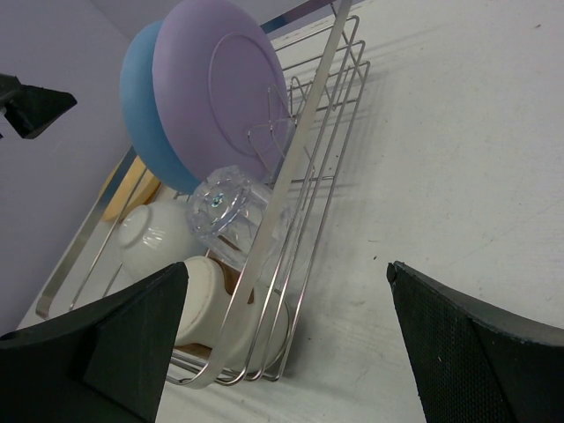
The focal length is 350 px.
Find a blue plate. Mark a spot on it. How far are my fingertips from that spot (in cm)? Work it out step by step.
Where the fingertips would meet: pixel (285, 258), depth ≈ 14.9 cm
Blue plate: pixel (152, 145), depth ≈ 33.5 cm
Forward = object depth − fingertip depth = 33.5 − 14.9 = 18.6 cm
Right of the fingertips ≈ -13.2 cm
Down from the fingertips ≈ -8.7 cm
Total distance = √(forward² + right² + down²) = √(18.6² + (-13.2)² + (-8.7)²) = 24.4 cm
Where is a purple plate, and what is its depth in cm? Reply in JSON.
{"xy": [216, 65], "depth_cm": 31.5}
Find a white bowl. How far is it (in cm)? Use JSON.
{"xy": [155, 238], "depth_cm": 37.4}
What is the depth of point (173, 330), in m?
0.129
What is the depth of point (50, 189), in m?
0.753
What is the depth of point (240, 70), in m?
0.339
